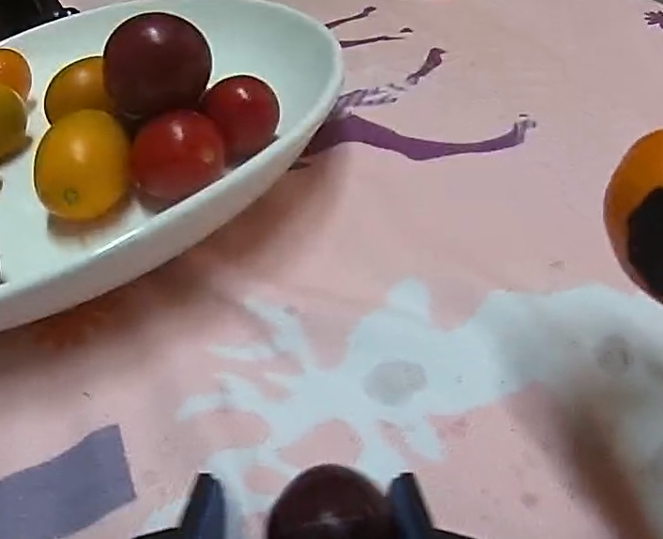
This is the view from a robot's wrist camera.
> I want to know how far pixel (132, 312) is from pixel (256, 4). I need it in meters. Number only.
0.187
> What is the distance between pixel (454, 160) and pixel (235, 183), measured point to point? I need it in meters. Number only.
0.105
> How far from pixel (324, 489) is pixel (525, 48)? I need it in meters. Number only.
0.292
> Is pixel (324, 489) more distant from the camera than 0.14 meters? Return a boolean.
False
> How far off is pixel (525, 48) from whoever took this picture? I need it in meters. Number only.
0.308
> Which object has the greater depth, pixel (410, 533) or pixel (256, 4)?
pixel (256, 4)
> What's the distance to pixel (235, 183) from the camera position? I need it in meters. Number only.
0.151
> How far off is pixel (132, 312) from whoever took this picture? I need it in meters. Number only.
0.168
